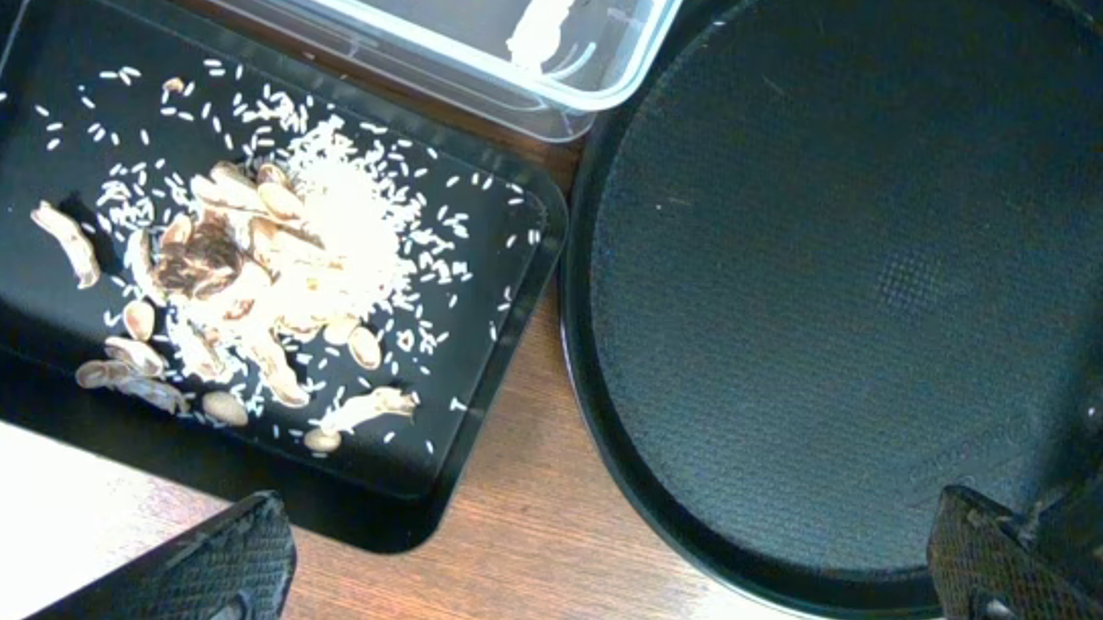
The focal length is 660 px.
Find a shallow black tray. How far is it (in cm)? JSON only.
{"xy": [61, 25], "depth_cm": 28.9}
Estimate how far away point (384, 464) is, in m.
0.325
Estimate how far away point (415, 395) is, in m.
0.322
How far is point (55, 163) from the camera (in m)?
0.294
